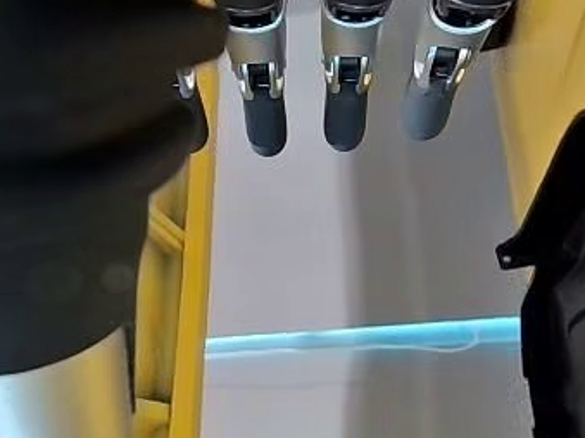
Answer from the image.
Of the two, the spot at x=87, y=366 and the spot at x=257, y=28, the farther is the spot at x=257, y=28.
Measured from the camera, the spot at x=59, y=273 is 6.7 centimetres away.
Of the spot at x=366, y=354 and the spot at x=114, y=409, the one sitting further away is the spot at x=366, y=354.
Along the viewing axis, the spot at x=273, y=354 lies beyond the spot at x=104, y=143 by 82.7 centimetres.
